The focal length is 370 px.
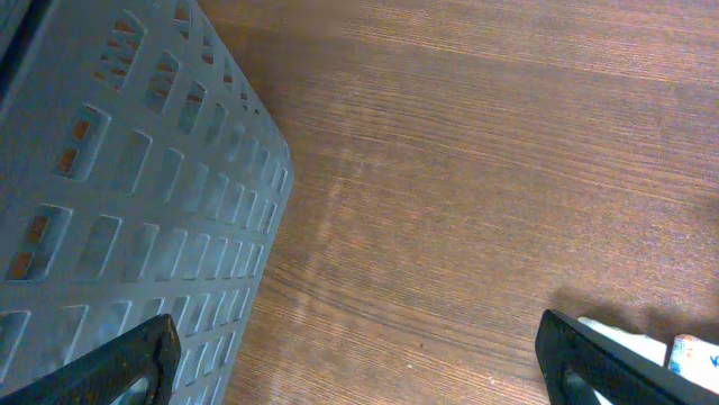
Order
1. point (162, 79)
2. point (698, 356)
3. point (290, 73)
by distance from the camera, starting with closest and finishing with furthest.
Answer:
1. point (162, 79)
2. point (698, 356)
3. point (290, 73)

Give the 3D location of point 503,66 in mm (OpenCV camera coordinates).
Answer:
(138, -132, 351)

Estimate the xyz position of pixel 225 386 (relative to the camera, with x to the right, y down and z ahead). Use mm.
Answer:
(-123, 166, 329)

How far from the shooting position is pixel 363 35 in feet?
1.287

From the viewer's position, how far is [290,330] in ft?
1.109

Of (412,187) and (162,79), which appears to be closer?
(162,79)

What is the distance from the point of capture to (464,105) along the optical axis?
351 mm

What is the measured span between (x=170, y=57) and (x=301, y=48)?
271 millimetres

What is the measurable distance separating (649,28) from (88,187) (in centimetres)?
44.1

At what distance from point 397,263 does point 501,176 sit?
0.404ft

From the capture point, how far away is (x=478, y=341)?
30.3 cm

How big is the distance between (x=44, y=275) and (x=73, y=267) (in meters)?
0.010

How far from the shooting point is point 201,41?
0.178 m

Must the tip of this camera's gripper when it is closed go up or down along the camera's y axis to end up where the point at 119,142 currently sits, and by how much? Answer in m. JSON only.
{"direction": "up", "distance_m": 0.057}

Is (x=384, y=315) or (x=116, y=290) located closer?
(x=116, y=290)

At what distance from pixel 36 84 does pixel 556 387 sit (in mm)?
159

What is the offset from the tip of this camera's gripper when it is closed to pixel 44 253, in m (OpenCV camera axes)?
(-0.105, -0.017, 0.026)

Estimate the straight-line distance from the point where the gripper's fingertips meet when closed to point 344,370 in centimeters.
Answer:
25.2

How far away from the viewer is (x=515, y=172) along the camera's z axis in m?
0.327

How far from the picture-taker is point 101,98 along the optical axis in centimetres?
12.6

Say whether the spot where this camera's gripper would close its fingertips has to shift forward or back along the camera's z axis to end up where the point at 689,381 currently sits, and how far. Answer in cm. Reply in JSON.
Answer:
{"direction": "back", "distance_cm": 3.5}

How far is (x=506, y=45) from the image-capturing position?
355 millimetres

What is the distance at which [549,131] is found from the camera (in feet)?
1.078

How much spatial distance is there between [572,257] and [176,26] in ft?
1.046

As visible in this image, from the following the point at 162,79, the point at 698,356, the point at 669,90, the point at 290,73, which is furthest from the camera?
the point at 290,73

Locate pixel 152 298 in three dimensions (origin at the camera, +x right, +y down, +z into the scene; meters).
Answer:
(-0.107, 0.049, 0.185)

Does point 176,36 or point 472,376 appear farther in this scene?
point 472,376
